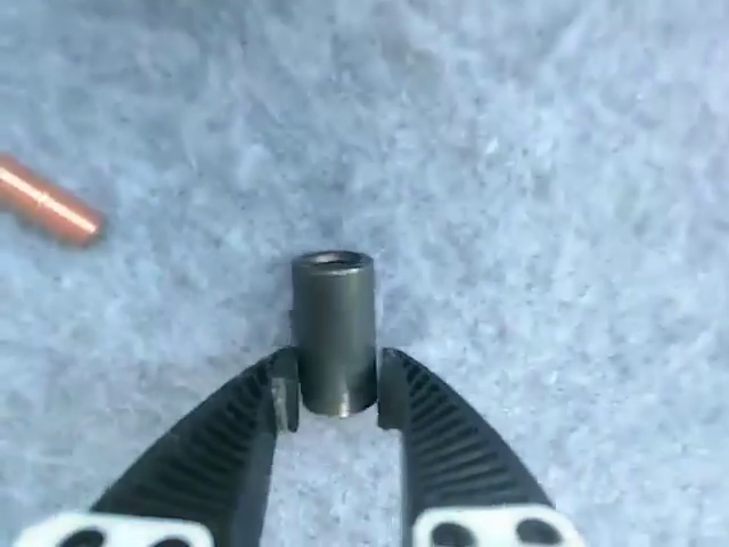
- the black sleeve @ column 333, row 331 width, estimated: 1.8 cm
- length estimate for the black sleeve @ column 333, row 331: 3.7 cm
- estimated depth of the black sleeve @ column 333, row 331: 10.8 cm
